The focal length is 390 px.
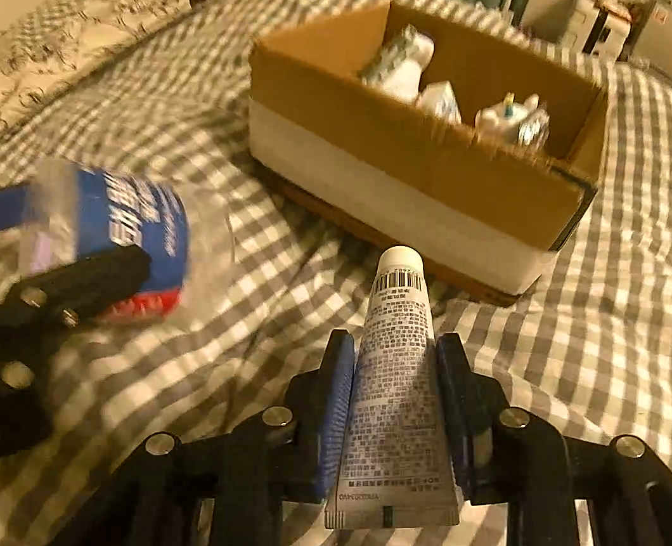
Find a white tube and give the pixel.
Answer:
(398, 375)

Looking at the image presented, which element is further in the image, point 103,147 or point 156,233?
point 103,147

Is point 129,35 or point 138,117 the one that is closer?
point 138,117

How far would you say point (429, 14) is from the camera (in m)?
0.289

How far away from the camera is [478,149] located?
6.55 inches

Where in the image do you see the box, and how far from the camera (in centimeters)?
(420,170), 19.2 centimeters

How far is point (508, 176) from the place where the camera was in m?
0.167

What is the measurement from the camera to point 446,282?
242 millimetres

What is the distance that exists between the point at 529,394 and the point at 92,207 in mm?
189

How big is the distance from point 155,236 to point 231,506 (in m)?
0.101

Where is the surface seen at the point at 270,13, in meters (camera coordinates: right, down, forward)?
(-0.088, -0.297, 0.379)

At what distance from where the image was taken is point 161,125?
0.261m

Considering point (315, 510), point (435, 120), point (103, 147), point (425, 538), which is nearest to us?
point (425, 538)

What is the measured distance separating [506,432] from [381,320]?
59 mm

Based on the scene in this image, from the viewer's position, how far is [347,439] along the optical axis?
3.51 inches

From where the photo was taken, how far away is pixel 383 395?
0.320ft

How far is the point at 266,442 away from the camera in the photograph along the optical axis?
7.2 cm

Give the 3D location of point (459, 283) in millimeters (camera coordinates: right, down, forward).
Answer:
(77, 7, 235)

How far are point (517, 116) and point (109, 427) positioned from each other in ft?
0.984
